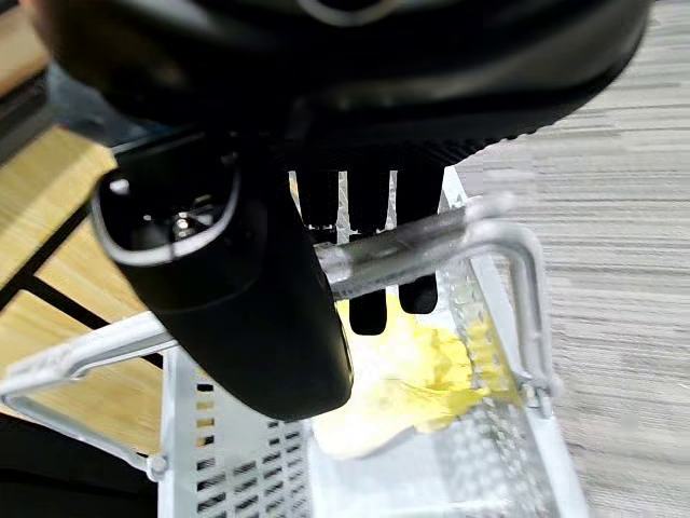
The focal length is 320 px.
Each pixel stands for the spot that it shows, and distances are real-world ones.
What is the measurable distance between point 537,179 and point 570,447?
649 millimetres

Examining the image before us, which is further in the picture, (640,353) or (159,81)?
(640,353)

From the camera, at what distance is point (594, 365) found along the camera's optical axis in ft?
1.84

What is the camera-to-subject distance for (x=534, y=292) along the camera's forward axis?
0.11 meters

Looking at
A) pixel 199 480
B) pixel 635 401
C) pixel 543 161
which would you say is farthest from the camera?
pixel 543 161

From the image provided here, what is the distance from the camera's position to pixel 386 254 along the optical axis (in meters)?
0.10

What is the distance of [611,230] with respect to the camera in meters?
0.72

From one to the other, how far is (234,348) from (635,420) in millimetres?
679

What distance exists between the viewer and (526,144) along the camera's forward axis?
3.157 feet

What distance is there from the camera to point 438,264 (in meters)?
0.10

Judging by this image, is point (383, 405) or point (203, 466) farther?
point (383, 405)

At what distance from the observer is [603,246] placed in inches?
27.43

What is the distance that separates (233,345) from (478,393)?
0.34m

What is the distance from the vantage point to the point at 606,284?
2.107 feet

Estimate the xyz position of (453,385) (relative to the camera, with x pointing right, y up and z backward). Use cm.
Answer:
(12.2, -13.0, -36.2)

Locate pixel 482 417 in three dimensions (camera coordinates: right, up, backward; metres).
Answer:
(0.156, -0.167, -0.367)

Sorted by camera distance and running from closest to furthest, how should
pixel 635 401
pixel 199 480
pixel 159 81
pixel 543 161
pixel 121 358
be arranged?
pixel 159 81, pixel 121 358, pixel 199 480, pixel 635 401, pixel 543 161

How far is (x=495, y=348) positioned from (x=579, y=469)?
0.45 metres

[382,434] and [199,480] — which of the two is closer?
[199,480]

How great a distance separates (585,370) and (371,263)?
642 millimetres

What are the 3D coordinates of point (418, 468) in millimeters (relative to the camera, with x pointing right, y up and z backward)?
(78, -207, -336)

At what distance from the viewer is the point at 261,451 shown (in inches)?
11.82

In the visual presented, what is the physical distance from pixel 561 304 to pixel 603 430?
22.8 centimetres
